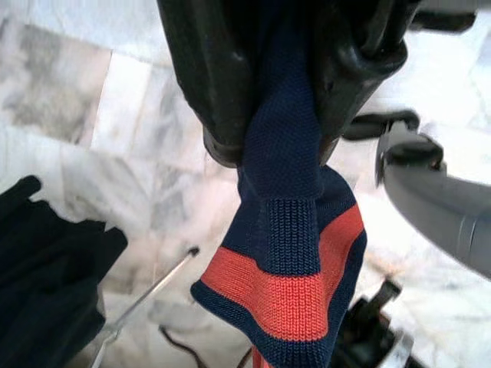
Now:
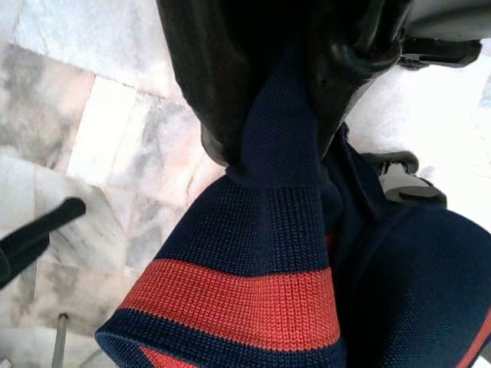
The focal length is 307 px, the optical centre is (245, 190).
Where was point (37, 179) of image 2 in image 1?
[63, 154]
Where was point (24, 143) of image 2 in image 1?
[48, 122]
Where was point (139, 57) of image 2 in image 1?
[153, 31]
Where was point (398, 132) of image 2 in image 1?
[400, 91]
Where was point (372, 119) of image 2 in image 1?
hidden
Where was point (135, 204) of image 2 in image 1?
[157, 172]
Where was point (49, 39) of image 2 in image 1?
[64, 18]
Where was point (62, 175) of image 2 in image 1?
[86, 149]
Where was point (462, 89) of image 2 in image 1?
[460, 48]
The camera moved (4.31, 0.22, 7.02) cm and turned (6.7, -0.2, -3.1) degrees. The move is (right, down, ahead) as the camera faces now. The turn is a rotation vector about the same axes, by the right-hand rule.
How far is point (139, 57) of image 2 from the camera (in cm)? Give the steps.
Match in image 1: (153, 31)
Lens distortion: small
With the camera's turn undone = (153, 31) rotated by (-6.7, 0.2, 3.1) degrees = (166, 70)
Shift in x = 166 - 139 = 27 px
Pixels from centre = 166 - 245 = -79 px
Depth = (focal length · move right - pixels from centre · move ahead) / shift = (307 · 4.31 - (-79) · 7.02) / 27 = (1323.17 - (-554.58)) / 27 = 1877.75 / 27 = 69.5 cm
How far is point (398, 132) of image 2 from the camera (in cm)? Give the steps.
Match in image 1: (400, 91)
Lens distortion: small
With the camera's turn undone = (400, 91) rotated by (-6.7, 0.2, 3.1) degrees = (401, 137)
Shift in y = 137 - 132 = 5 px, too small to triangulate
Depth by eye ≈ 65.1 cm
